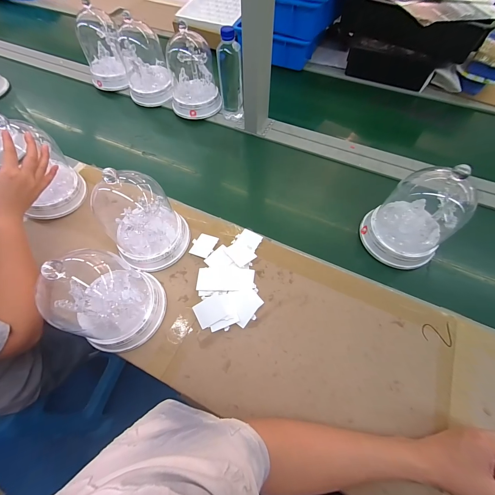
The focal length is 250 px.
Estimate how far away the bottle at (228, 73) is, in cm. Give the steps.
Endpoints: (228, 25), (231, 121)
True size ≈ 25.6 cm
Size in the image = √((231 - 228)² + (121 - 25)²) = 96 px
Depth = focal length · true size / size in the image = 250 · 25.6 / 96 = 66.7 cm
